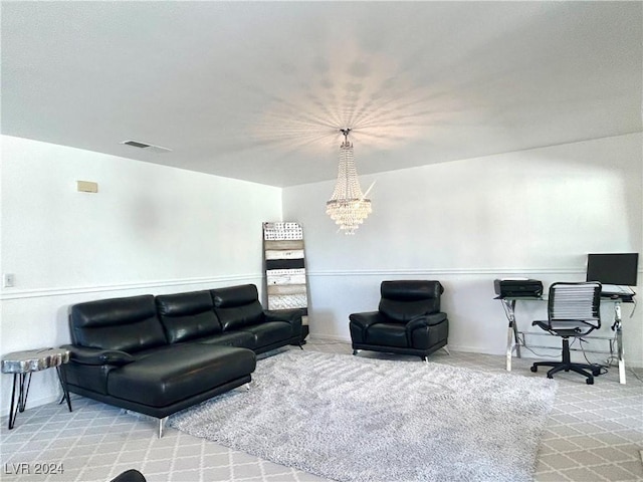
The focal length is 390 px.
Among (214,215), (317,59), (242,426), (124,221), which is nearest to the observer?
(317,59)

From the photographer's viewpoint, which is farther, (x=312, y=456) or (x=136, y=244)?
(x=136, y=244)

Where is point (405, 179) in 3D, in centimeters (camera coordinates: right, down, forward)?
(118, -87, 549)

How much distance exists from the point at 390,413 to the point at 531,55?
2653 millimetres

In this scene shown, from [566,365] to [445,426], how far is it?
1833mm

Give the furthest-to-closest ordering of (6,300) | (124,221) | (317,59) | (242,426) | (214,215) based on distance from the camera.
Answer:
(214,215), (124,221), (6,300), (242,426), (317,59)

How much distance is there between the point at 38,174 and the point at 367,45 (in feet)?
10.8

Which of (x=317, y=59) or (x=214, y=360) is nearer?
(x=317, y=59)

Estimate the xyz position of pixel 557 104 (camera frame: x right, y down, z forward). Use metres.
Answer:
(1.93, -1.11, 3.20)

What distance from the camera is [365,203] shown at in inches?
142

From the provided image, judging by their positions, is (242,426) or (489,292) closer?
(242,426)

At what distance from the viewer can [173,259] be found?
4898 millimetres

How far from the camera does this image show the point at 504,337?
4750 mm

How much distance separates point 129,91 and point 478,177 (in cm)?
405

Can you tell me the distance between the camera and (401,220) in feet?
18.2

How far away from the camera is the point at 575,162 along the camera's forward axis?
4414mm

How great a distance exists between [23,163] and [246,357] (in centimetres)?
270

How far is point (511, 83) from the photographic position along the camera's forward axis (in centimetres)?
274

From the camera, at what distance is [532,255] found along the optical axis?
4648 mm

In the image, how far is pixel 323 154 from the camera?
4.49 metres

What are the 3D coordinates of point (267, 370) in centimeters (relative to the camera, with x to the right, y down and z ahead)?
(-60, 143, 434)

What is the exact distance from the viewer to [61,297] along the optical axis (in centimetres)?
378

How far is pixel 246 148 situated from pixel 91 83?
1.79 m
